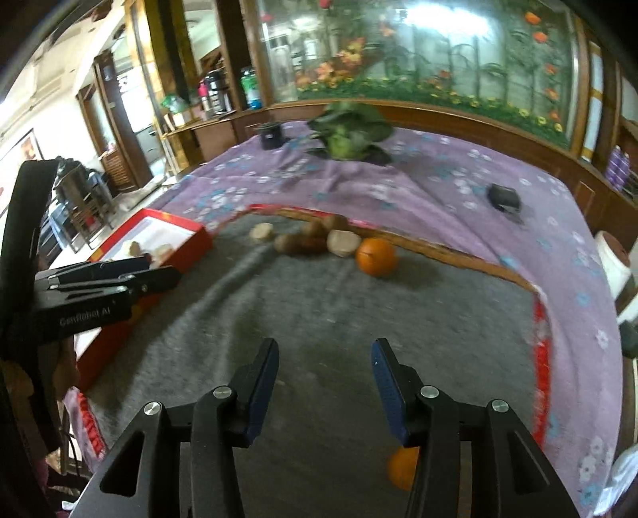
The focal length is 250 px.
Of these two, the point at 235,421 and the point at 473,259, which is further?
the point at 473,259

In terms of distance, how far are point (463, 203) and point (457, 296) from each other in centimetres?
18.0

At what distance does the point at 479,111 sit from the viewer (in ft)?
2.58

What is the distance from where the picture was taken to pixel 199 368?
182mm

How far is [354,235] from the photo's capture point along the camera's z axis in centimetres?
24.1

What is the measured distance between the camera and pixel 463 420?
63mm

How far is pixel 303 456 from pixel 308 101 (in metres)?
1.54

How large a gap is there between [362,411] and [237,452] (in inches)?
3.73

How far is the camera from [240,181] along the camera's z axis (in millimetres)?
416

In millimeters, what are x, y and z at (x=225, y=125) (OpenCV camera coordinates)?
(-621, -1021, 1260)

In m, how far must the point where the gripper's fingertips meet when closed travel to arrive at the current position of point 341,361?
0.06

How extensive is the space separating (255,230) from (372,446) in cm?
24.6

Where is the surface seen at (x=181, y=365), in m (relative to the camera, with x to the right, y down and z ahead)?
(-0.124, 0.073, 0.183)

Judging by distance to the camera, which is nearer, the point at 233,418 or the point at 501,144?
the point at 233,418

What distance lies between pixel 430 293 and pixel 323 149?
364 millimetres

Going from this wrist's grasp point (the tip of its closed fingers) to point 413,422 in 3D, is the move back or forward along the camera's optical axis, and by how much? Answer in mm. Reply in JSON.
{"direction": "back", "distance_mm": 64}

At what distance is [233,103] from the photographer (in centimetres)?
133.5

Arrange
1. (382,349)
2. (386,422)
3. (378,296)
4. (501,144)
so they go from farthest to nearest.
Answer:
(501,144) > (378,296) > (386,422) > (382,349)

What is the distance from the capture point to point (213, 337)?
0.20 meters

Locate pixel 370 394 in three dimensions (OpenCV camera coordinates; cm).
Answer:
(3.5, 7.9, 15.9)

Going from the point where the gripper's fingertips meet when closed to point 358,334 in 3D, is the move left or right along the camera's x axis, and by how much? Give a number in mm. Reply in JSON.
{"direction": "right", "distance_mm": 28}

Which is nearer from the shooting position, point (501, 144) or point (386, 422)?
point (386, 422)

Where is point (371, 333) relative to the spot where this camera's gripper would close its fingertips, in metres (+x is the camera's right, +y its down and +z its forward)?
(0.038, 0.003, 0.061)

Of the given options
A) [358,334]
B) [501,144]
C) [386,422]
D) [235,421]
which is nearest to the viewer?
[235,421]

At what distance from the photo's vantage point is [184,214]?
0.37 m

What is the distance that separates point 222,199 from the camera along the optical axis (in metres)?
0.38

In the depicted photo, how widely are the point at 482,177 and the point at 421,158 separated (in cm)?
12.4
